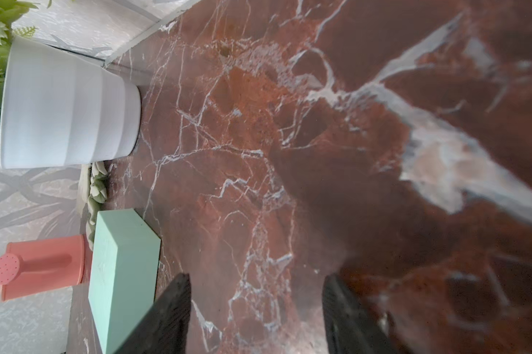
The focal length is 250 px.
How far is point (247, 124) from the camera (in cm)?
14.5
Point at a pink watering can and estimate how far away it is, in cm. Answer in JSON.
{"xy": [38, 265], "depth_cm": 42.8}
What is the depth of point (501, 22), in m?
0.067
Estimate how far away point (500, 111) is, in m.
0.065
